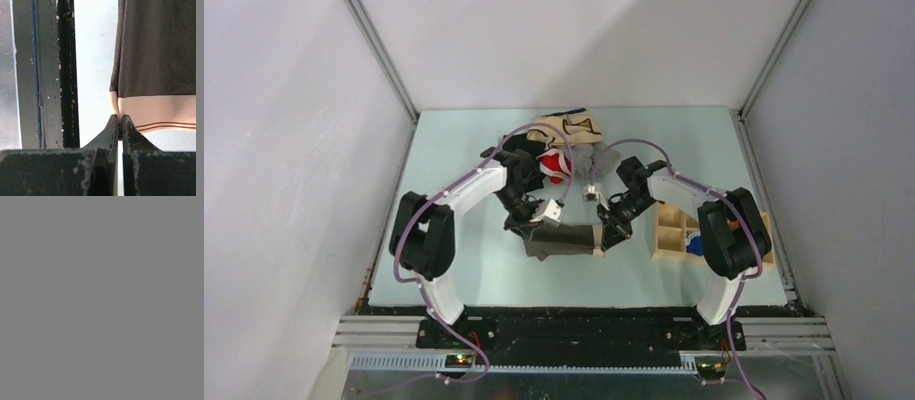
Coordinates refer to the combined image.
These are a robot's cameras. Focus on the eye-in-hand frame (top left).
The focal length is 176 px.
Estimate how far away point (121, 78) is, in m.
0.145
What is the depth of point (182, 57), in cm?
17.3
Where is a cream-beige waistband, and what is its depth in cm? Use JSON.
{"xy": [192, 114], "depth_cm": 17.0}
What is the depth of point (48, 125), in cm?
30.7
